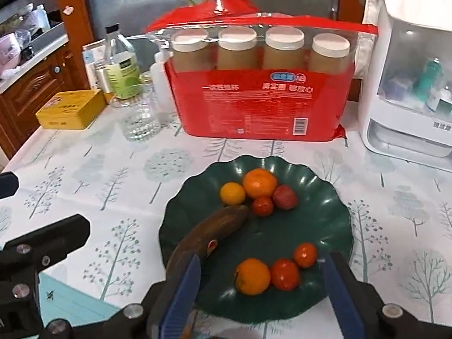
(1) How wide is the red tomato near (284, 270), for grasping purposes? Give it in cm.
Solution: 3.2cm
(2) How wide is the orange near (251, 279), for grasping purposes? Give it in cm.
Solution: 3.9cm
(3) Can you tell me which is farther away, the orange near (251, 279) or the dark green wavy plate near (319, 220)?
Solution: It would be the dark green wavy plate.
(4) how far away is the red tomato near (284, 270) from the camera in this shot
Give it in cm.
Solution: Somewhere near 29.0cm.
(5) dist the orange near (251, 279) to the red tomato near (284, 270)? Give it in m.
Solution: They're about 0.038m apart.
